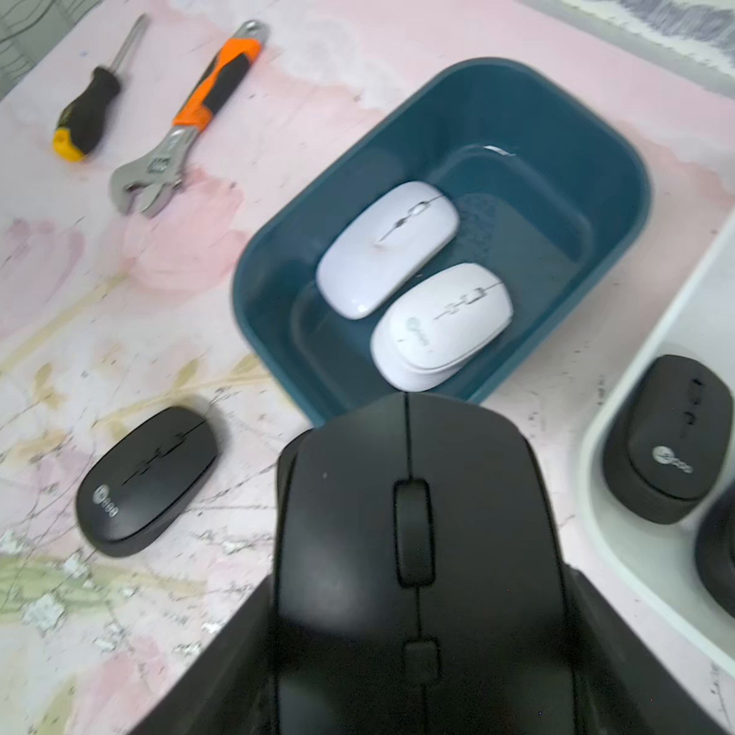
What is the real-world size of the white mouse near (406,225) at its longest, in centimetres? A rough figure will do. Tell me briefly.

About 11 centimetres, I think.

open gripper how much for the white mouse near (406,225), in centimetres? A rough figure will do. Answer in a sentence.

I'd say 6 centimetres.

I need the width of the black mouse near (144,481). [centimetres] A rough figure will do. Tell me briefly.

Close to 6 centimetres.

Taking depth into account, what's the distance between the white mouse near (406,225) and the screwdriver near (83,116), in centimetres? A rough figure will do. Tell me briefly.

30 centimetres or so.

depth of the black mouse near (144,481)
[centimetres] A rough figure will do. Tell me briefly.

Roughly 26 centimetres from the viewpoint.

